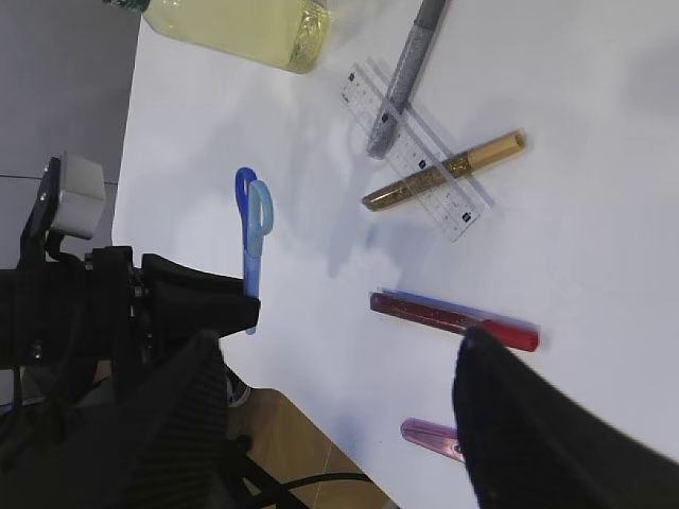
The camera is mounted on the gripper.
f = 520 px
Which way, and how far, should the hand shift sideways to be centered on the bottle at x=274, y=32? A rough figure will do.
44 mm left.
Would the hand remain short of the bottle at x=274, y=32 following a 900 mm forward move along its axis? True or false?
False.
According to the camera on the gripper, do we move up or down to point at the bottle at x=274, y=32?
Up.
